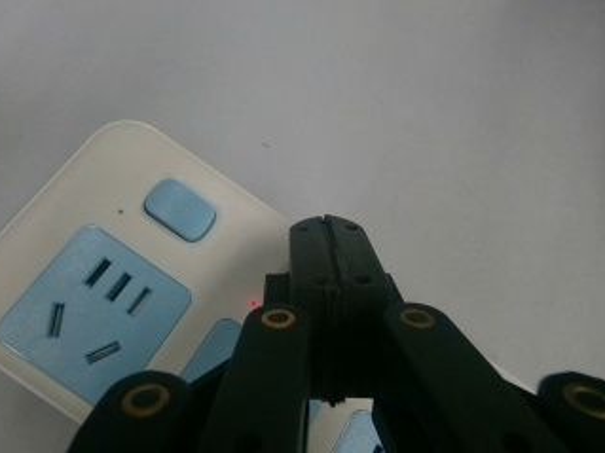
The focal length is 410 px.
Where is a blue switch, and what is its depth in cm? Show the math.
Location: (179, 207)
Endpoints: (152, 188), (208, 230)
Span in the image = √((208 - 152)² + (230 - 188)²) = 70 px
Actual span ≈ 1.9 cm
Distance from the camera = focal length × actual span / span in the image = 410 × 1.9 / 70 = 11.1 cm
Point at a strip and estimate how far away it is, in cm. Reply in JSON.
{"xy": [61, 290], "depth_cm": 10.2}
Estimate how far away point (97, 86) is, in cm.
14.7
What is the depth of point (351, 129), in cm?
16.1
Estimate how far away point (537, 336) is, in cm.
15.4
